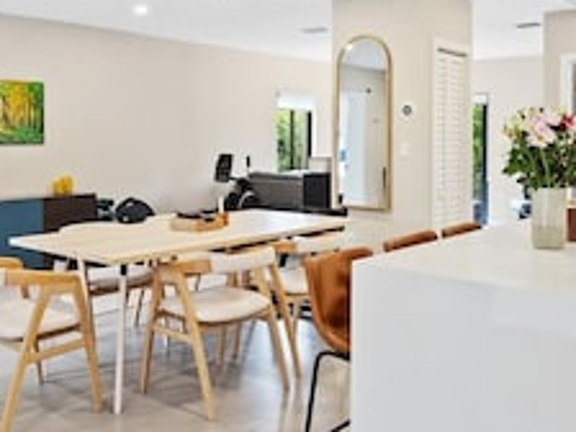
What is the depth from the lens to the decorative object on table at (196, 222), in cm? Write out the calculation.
Edges: (170, 223), (229, 221)
Real size parallel to the image plane ≈ 34.3 cm
Size in pixels = √((229 - 170)² + (223 - 221)²) = 59 px
Focal length ≈ 700 px
Distance = focal length · real size / size in pixels = 700 · 34.3 / 59 = 406.9 cm
